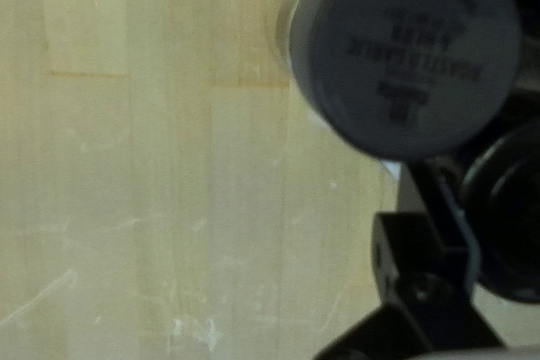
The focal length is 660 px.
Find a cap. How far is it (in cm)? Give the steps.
Location: (406, 25)
Opposite edges: (296, 81), (517, 15)
Span in pixels = sqrt((517 - 296)^2 + (81 - 15)^2) = 231 px
Physical span: about 4.4 cm
Depth = focal length * physical span / span in pixels = 660 * 4.4 / 231 = 12.6 cm
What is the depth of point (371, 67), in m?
0.127
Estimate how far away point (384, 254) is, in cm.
13.5
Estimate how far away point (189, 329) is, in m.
0.264
